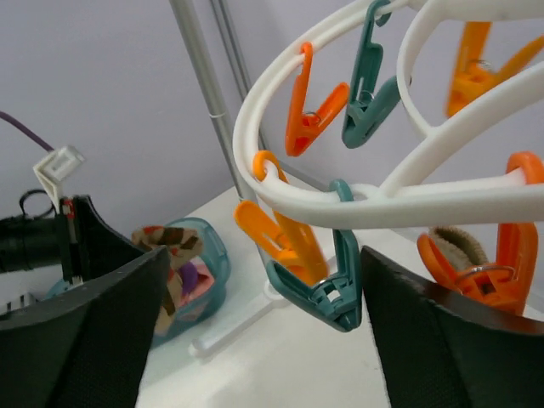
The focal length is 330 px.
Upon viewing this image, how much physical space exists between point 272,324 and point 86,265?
0.326m

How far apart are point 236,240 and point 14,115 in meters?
0.516

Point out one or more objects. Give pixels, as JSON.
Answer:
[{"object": "orange peg", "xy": [510, 255]}, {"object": "teal peg", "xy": [336, 293]}]

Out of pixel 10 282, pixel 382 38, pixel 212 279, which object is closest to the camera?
pixel 382 38

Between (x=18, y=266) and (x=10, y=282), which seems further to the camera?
(x=10, y=282)

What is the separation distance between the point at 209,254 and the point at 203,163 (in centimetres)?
33.9

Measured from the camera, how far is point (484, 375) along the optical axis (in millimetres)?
65

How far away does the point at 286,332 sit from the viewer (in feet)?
1.854

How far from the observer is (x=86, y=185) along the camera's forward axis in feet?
2.573

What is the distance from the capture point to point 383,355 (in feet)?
0.394

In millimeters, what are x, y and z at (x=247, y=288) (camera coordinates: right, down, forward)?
(-47, 161, 655)

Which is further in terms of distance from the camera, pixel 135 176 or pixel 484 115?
pixel 135 176

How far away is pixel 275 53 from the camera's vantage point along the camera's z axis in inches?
28.71

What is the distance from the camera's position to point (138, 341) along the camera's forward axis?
114mm

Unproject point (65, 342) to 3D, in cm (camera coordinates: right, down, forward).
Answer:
(-4.6, 3.0, 7.2)

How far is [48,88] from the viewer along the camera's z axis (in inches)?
26.21

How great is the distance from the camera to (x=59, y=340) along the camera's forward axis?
7.1cm

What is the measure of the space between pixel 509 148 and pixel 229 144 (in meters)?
0.365
